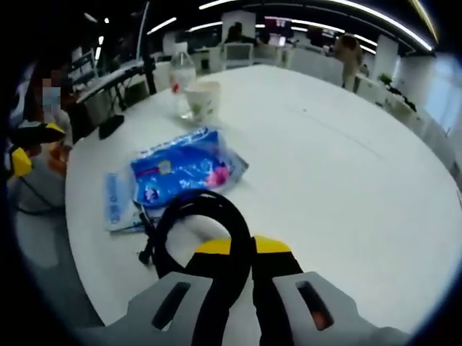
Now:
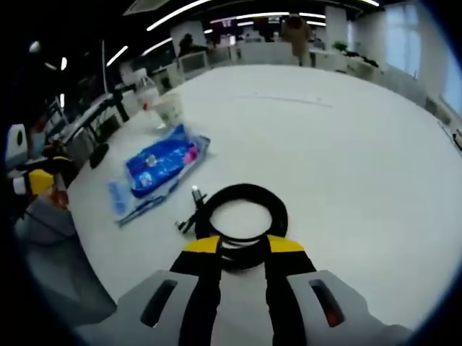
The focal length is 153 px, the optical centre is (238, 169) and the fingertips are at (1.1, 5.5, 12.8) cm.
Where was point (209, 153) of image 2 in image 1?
[242, 182]
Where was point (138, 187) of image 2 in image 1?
[140, 199]
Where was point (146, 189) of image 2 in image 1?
[151, 205]
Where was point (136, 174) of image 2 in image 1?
[142, 179]
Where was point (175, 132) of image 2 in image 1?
[205, 139]
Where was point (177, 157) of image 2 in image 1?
[200, 174]
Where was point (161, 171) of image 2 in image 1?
[174, 186]
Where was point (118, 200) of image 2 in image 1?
[114, 201]
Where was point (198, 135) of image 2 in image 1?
[234, 154]
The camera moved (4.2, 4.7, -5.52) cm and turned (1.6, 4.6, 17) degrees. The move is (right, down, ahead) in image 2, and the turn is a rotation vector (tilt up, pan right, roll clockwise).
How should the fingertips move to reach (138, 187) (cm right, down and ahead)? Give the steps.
Match in image 1: (140, 199)
Lens distortion: too large to triangulate
Depth ≈ 20.1 cm
Right of the camera ≈ -15.6 cm
Down from the camera ≈ 2.8 cm
From the fingertips = (right, down, depth) - fingertips = (-15.6, 2.8, 20.1) - (1.1, 5.5, 12.8) = (-16.7, -2.7, 7.3) cm
Would closing now pinch that exact spot? no
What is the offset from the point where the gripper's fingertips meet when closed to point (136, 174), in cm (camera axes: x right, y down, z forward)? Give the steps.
Match in image 1: (142, 179)
Lens distortion: too large to triangulate
Depth ≈ 21.5 cm
Right of the camera ≈ -16.9 cm
Down from the camera ≈ 1.0 cm
From the fingertips = (right, down, depth) - fingertips = (-16.9, 1.0, 21.5) - (1.1, 5.5, 12.8) = (-18.0, -4.5, 8.7) cm
Would closing now pinch that exact spot? no
